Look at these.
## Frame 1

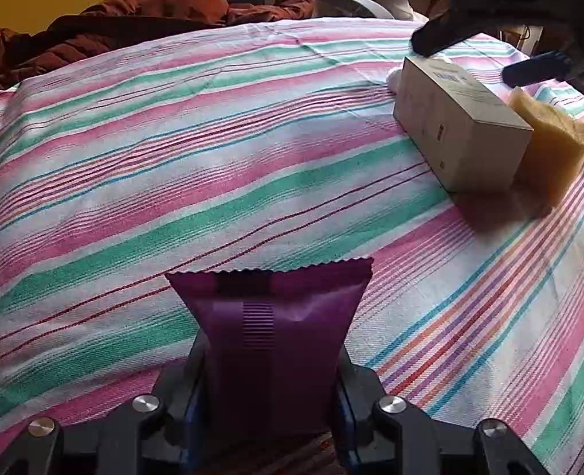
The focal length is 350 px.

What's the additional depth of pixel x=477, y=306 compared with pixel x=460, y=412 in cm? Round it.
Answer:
3 cm
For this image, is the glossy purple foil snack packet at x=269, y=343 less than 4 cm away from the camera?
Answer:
no
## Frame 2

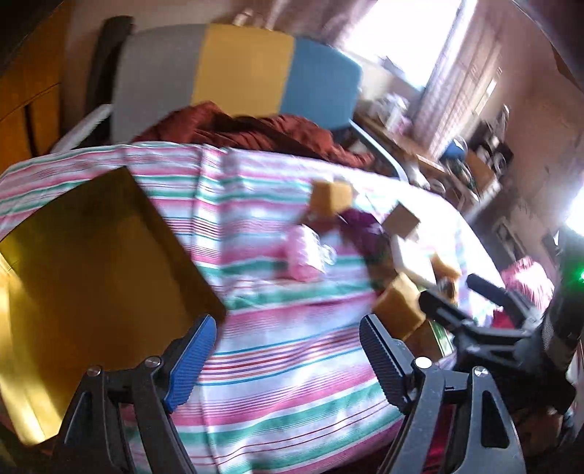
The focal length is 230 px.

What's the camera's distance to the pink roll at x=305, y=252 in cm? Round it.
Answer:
27 cm
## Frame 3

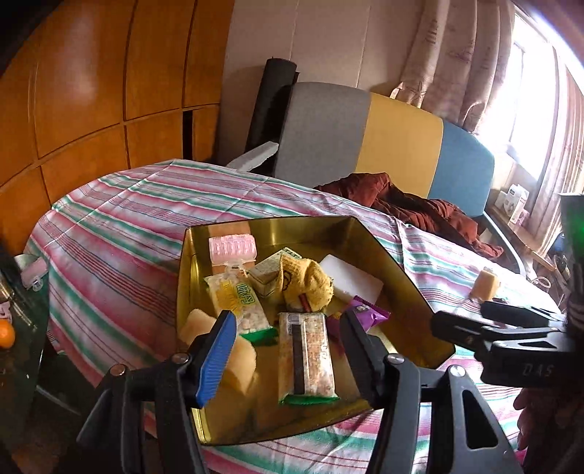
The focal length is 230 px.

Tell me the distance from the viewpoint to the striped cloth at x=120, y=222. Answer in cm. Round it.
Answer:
37 cm
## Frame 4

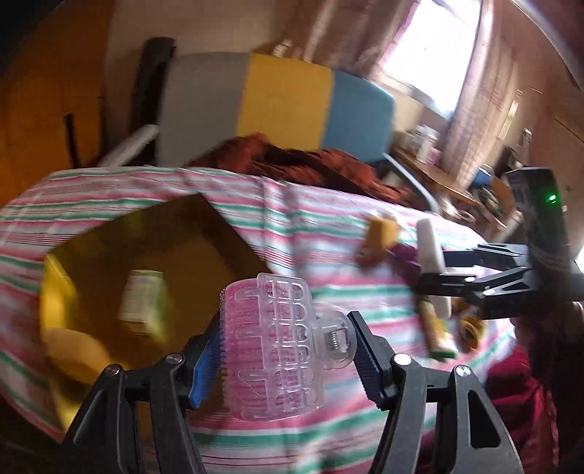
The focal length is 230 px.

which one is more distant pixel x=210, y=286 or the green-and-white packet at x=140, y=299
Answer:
pixel x=210, y=286
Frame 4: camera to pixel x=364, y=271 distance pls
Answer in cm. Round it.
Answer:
36 cm
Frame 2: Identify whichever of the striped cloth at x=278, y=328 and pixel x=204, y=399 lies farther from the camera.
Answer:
the striped cloth at x=278, y=328
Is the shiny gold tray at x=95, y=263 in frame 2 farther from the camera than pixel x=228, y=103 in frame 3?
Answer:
no
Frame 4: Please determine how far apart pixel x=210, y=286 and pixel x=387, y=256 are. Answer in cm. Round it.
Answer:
33 cm
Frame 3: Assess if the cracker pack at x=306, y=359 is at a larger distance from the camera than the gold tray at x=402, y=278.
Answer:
no
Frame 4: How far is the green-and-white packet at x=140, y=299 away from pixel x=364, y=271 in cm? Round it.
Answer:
33 cm
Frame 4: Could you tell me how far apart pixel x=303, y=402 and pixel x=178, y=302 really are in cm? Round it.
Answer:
22 cm
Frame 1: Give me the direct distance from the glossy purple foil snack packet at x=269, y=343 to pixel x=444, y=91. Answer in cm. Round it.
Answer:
19 cm
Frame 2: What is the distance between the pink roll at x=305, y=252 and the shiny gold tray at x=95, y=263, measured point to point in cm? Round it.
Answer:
27 cm
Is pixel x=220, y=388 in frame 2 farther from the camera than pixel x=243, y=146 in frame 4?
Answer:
no
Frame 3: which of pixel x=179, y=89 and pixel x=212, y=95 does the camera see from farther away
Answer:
pixel x=212, y=95
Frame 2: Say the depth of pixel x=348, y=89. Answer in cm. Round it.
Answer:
84 cm
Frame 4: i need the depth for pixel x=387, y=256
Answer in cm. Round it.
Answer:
41 cm
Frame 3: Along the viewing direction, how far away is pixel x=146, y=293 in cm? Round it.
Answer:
26 cm
